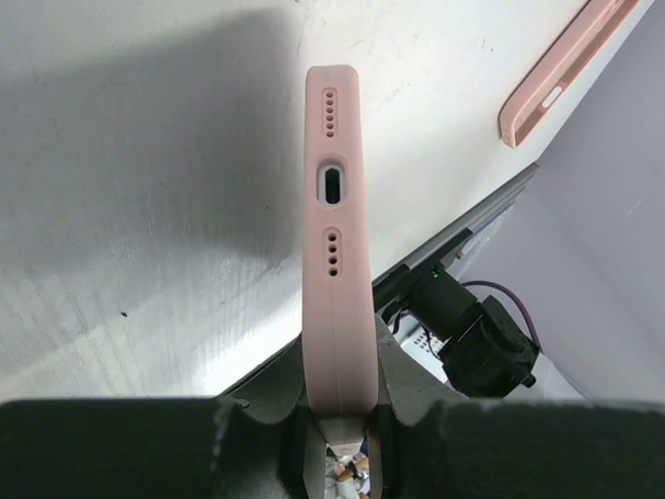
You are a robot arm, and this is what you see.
1. Suppose you drive the end effector forward by 13 inches. Would you still come up short of the pink phone case located at (575, 44)?
no
2. Tell me the sideways distance I'd have to cover to line up with the pink phone case located at (575, 44).
right by 5.7 inches
